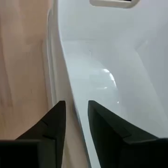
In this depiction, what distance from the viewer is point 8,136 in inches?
7.54

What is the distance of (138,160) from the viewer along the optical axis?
5.3 cm

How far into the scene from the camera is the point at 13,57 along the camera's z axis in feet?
0.660

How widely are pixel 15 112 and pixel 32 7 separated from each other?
15.3 centimetres

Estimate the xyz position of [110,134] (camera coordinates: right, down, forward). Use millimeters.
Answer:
(12, 23, 72)

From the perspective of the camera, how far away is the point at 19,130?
0.198 m

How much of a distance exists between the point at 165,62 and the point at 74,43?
14.1 cm

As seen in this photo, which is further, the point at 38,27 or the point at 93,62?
the point at 93,62

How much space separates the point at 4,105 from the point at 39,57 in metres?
0.083

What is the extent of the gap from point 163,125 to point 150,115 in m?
0.024

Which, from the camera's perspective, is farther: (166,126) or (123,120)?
(166,126)

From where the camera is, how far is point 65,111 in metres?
0.095

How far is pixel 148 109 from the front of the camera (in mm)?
258

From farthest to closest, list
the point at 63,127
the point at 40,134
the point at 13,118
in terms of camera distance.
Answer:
1. the point at 13,118
2. the point at 63,127
3. the point at 40,134

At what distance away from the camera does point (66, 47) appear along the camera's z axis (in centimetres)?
22.0

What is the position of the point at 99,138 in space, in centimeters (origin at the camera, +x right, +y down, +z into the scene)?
(0.8, 3.0, 8.6)

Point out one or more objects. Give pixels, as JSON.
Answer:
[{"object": "thin white wall", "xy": [71, 93]}]

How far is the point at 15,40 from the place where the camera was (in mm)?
204
